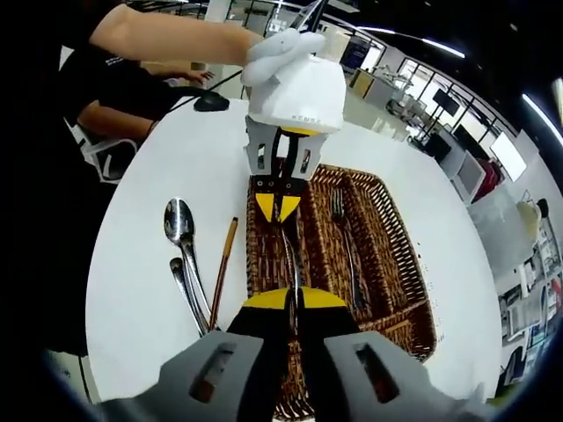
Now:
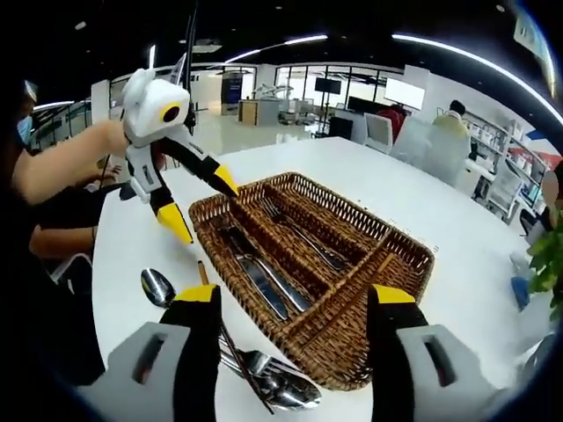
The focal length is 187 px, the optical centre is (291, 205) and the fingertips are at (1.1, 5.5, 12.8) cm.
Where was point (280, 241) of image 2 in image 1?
[324, 245]
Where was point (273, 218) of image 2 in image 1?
[333, 214]
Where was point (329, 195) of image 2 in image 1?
[398, 225]
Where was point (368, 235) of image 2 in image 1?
[403, 287]
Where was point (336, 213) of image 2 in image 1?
[392, 246]
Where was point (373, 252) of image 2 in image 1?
[395, 316]
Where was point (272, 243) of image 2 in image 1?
[316, 243]
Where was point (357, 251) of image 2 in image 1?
[383, 298]
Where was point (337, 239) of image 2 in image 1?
[375, 278]
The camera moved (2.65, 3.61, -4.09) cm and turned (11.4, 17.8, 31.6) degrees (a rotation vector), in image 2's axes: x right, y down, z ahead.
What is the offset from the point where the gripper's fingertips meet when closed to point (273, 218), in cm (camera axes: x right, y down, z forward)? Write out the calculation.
In image 1: (333, 214)
Lens distortion: small
Corrected for the turn = (333, 214) rotated by (-11.4, -17.8, -31.6) degrees = (286, 242)
Disparity in y = 242 − 218 = 24 px
Pixels from centre = 242 − 205 = 37 px
Depth = (focal length × move down − pixels from centre × move ahead) / disparity = (187 × 3.61 − 37 × (-4.09)) / 24 = (675.07 − (-151.33)) / 24 = 826.4 / 24 = 34.4 cm
Right of the camera = (x − centre x) × depth / focal length = (273 − 291) × 34.4 / 187 = -3.3 cm
Down from the camera = (y − centre y) × depth / focal length = (218 − 205) × 34.4 / 187 = 2.4 cm
From the fingertips = (right, down, depth) − fingertips = (-3.3, 2.4, 34.4) − (1.1, 5.5, 12.8) = (-4.4, -3.1, 21.6) cm
Would the fingertips close on that exact spot? no
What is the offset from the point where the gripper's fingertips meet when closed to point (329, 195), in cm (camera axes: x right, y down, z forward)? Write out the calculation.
In image 1: (398, 225)
Lens distortion: too large to triangulate
Depth by eye ≈ 37.5 cm
Right of the camera ≈ 7.8 cm
Down from the camera ≈ -2.0 cm
From the fingertips = (right, down, depth) − fingertips = (7.8, -2.0, 37.5) − (1.1, 5.5, 12.8) = (6.7, -7.5, 24.7) cm
Would the fingertips close on that exact spot? no
